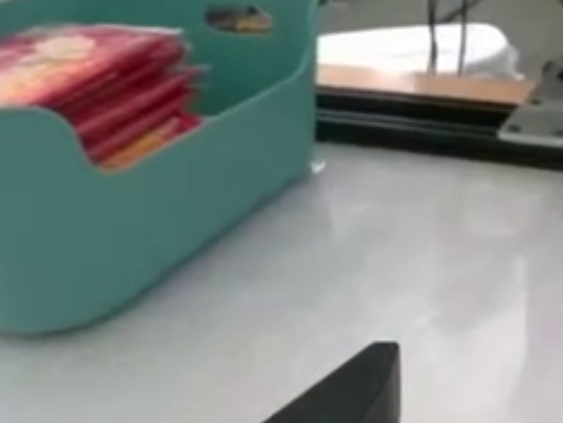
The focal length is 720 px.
Operator: Tell me if the point at column 150, row 132 is nearer to the camera than 20 centimetres. (Y/N)
Robot: N
Operator: How far apart, point to point, are the point at column 499, row 364 and the point at column 219, row 388? Round it.
Robot: Around 12 centimetres
Operator: What depth does the camera see the point at column 499, row 364 at? Round it.
Robot: Around 30 centimetres
Operator: For this image, determine the depth of the point at column 219, row 388. Round it.
Robot: Around 32 centimetres
Operator: What's the z-distance of the point at column 230, row 197 from the camera? Round it.
Robot: Around 43 centimetres
Operator: What's the depth to the point at column 181, row 1? Round it.
Robot: Around 54 centimetres
Operator: Is the point at column 412, row 201 less than 20 centimetres away from where the picture was taken? (Y/N)
Robot: N
Operator: The point at column 181, row 1 from the point at column 154, row 270, distance? Round it.
Robot: Around 23 centimetres
